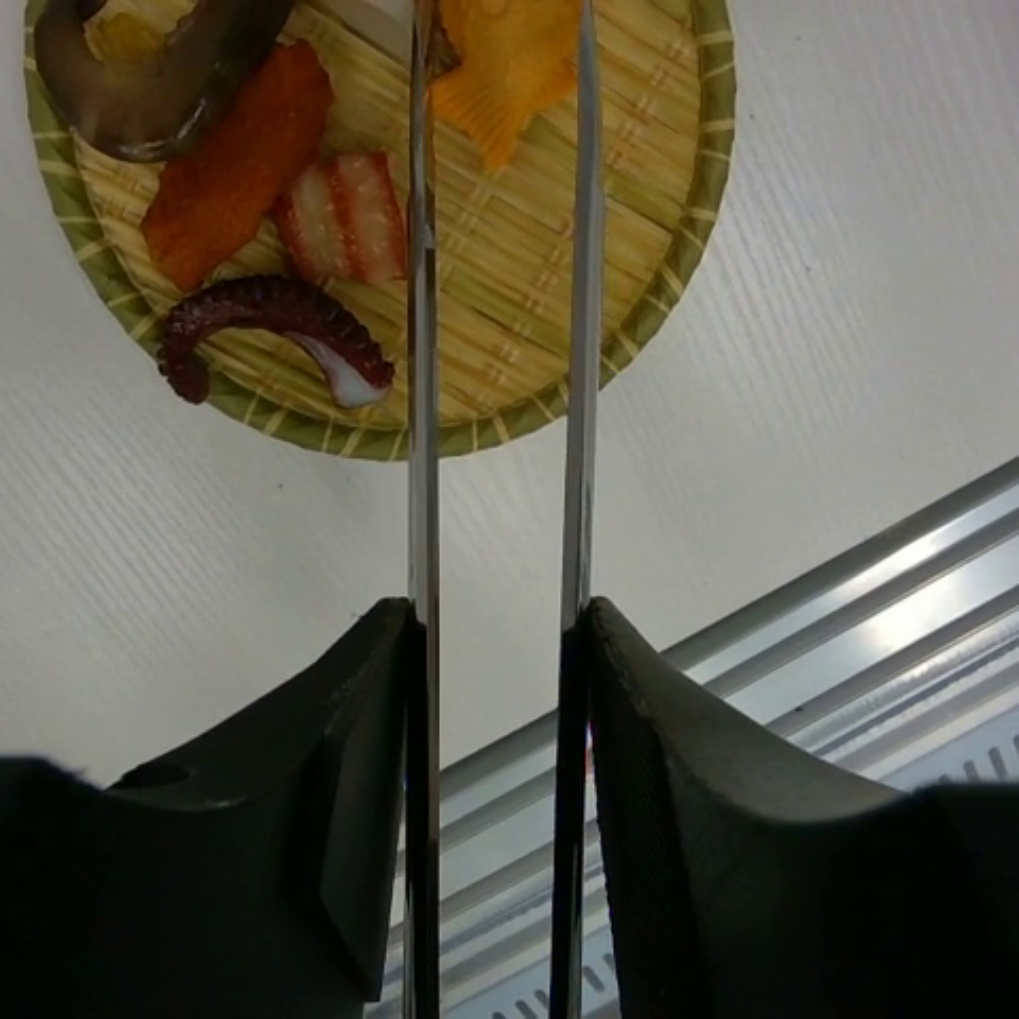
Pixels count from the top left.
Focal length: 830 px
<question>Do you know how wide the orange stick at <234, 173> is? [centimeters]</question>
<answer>2.2 centimeters</answer>
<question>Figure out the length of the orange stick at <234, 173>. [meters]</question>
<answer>Somewhere around 0.062 meters.</answer>
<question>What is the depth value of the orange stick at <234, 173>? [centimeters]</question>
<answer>The depth is 20.0 centimeters.</answer>
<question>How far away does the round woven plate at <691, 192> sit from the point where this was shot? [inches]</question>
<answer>Close to 8.9 inches.</answer>
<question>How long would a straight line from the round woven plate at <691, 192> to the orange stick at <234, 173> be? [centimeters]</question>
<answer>Approximately 12.0 centimeters.</answer>
